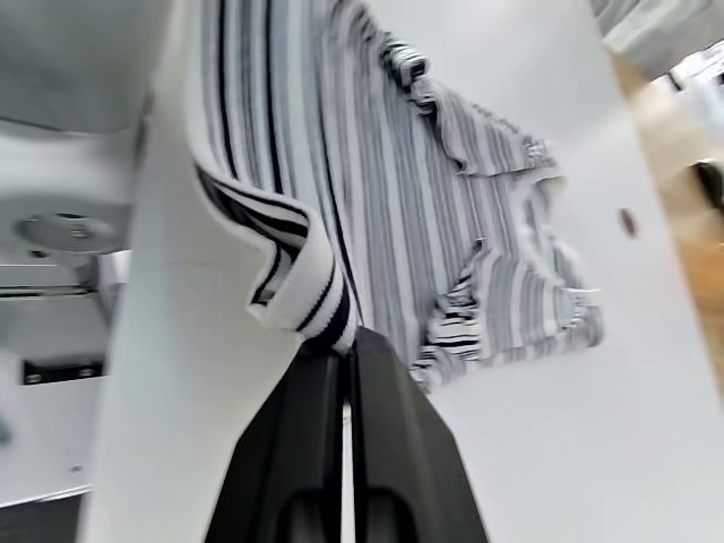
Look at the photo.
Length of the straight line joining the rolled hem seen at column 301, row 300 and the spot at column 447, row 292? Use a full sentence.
A straight line from the rolled hem seen at column 301, row 300 to the spot at column 447, row 292 would be 0.175 meters long.
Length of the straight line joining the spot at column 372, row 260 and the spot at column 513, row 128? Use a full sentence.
A straight line from the spot at column 372, row 260 to the spot at column 513, row 128 would be 0.225 meters long.
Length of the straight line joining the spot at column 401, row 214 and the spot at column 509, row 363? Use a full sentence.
A straight line from the spot at column 401, row 214 to the spot at column 509, row 363 would be 0.137 meters long.
